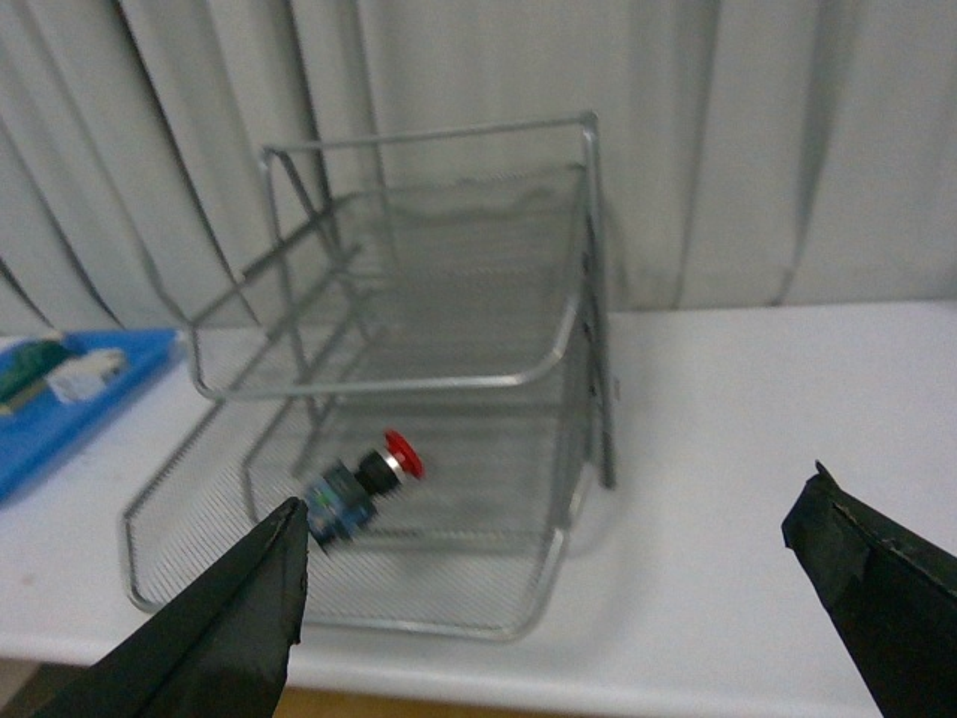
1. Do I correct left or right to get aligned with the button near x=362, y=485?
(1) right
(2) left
2
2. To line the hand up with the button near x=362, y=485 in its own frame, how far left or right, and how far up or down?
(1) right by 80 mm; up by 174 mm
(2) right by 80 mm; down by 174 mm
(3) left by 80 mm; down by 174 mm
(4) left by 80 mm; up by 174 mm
3
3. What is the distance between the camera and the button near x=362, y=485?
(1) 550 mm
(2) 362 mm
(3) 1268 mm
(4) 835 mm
2
